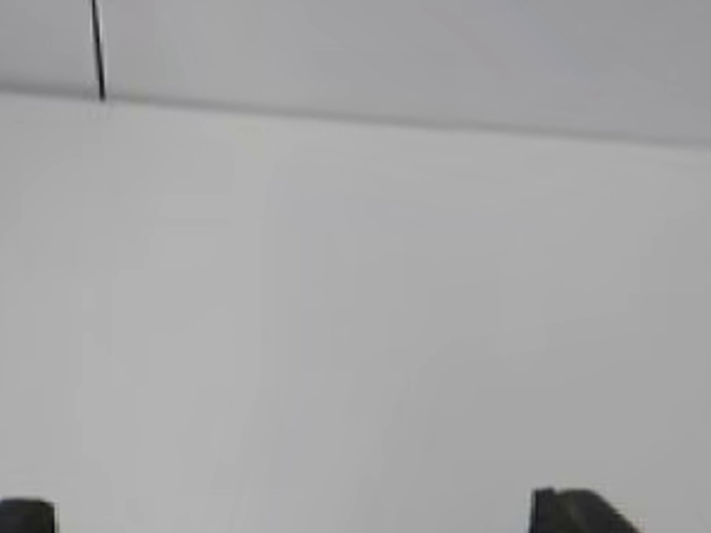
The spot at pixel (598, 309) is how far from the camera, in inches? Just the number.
20.9
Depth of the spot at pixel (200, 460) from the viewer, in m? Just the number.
0.455
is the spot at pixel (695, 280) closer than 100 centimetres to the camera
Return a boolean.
True
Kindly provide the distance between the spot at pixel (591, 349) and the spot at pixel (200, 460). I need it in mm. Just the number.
180
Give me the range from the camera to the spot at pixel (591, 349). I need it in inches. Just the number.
20.2
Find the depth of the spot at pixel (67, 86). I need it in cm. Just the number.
59.6
